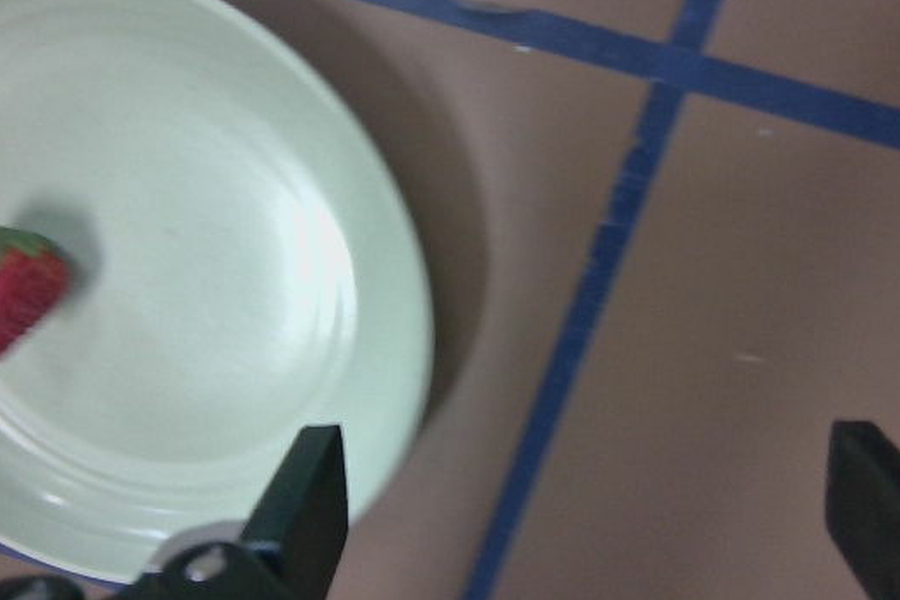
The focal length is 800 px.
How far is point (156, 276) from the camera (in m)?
0.241
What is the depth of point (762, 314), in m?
0.226
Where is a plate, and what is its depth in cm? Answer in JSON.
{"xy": [247, 304], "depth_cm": 24.0}
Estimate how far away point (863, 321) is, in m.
0.222
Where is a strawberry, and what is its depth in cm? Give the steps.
Pixel: (16, 270)
Endpoints: (17, 230), (17, 340)
Size in the image = 340 − 230 = 110 px
True size ≈ 3.1 cm
Distance = focal length × true size ÷ size in the image = 800 × 3.1 ÷ 110 = 22.5 cm
